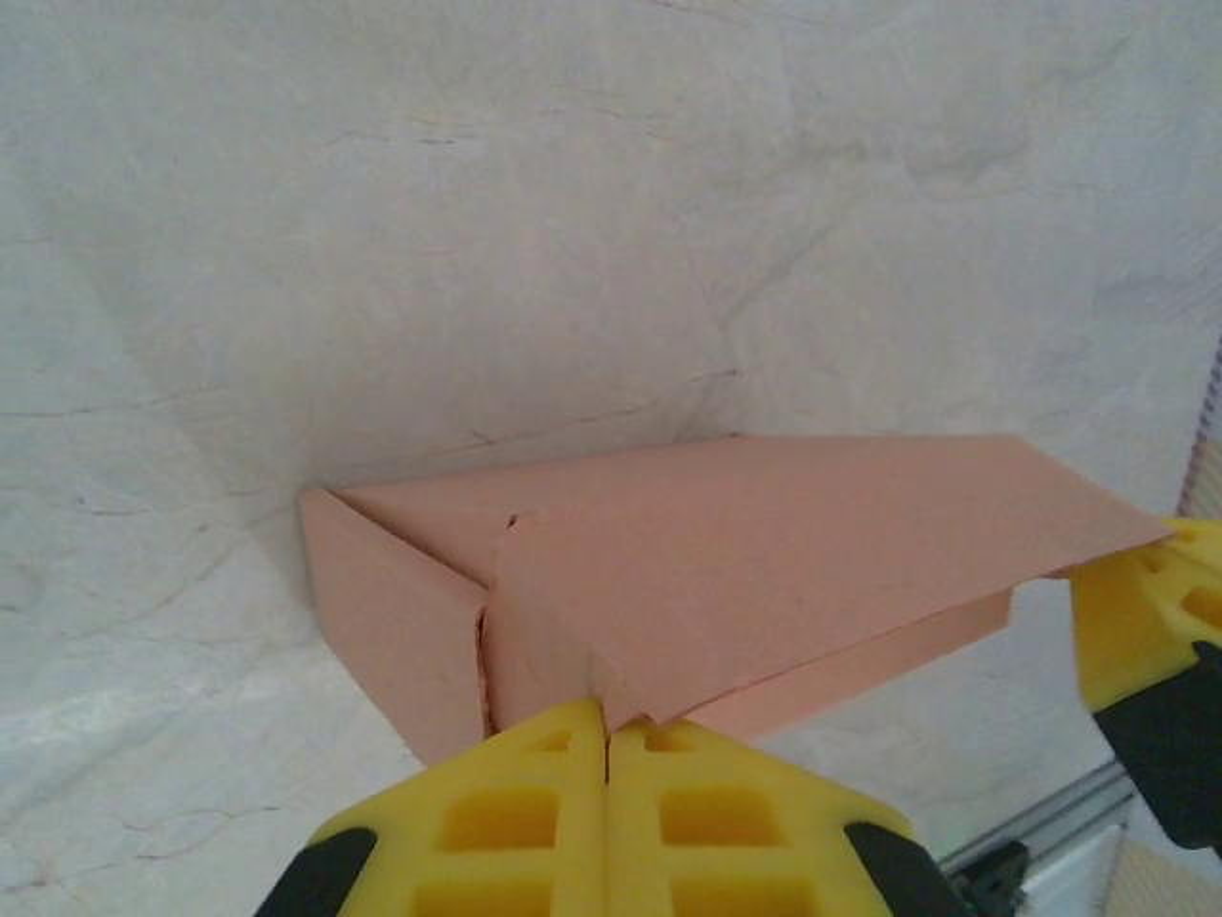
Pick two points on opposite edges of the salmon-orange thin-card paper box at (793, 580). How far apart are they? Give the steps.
Actual size: about 19.4 cm
Edges: (326, 639), (1166, 534)
Size in the image = sqrt((1166 - 326)^2 + (639 - 534)^2) = 847 px
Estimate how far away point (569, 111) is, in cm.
20.7
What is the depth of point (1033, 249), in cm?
36.2
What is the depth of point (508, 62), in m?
0.20
